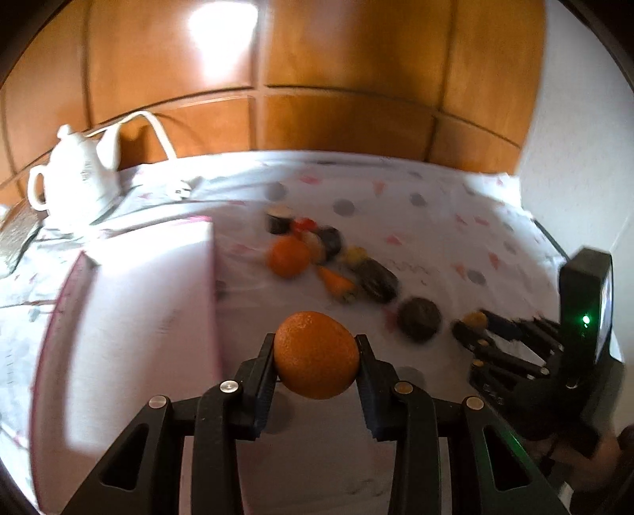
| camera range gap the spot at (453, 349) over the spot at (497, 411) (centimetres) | 8.4 |
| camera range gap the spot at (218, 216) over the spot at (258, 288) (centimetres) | 6.9 |
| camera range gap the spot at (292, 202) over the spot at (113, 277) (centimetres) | 12.8 |
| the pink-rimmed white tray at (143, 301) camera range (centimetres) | 19.0 |
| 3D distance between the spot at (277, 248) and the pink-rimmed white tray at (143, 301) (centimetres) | 14.2 |
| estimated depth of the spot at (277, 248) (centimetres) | 22.0 |
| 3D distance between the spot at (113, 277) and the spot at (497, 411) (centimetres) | 37.1 |
